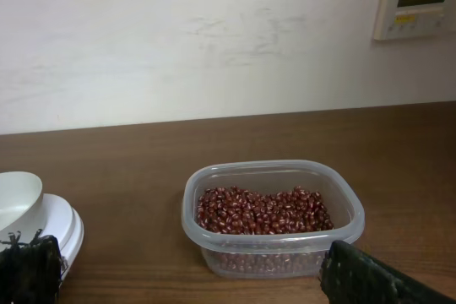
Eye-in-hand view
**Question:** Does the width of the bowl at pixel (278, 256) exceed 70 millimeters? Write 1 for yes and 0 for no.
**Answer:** 1

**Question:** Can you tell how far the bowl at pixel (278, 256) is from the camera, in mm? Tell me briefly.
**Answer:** Estimated at 235 millimeters.

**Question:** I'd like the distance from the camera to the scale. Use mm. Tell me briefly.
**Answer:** About 497 millimeters.

